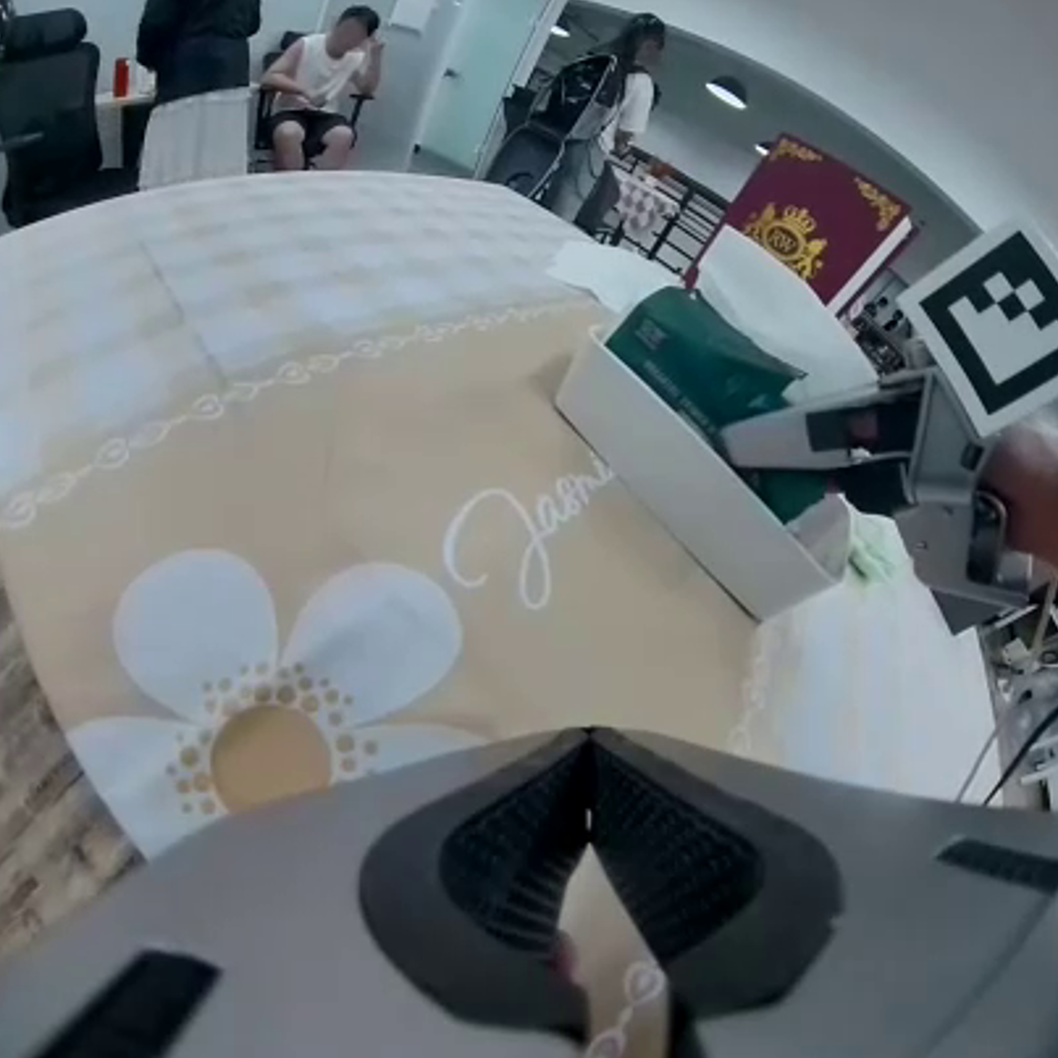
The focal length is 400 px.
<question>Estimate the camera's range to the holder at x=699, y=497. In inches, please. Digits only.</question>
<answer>9.0</answer>
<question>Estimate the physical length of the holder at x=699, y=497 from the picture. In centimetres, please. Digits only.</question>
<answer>20.2</answer>
